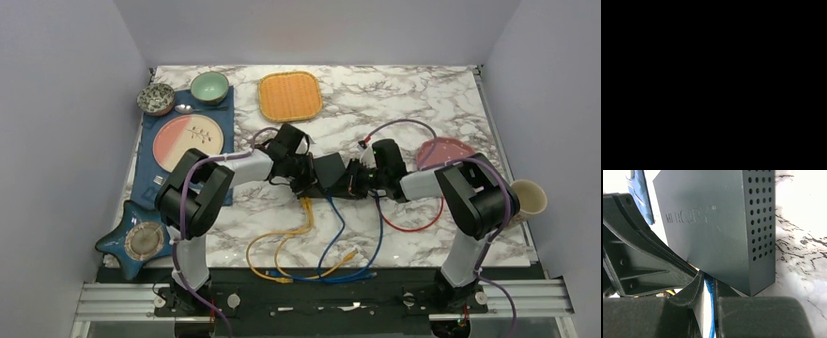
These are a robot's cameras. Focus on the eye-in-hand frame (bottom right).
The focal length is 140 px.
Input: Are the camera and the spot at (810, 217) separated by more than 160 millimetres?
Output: no
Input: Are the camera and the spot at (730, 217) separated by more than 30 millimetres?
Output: yes
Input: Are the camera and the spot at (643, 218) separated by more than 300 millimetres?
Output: no
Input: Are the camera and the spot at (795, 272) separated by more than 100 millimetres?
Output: no
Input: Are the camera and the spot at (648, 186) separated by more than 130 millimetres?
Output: yes
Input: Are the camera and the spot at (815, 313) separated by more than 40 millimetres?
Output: yes
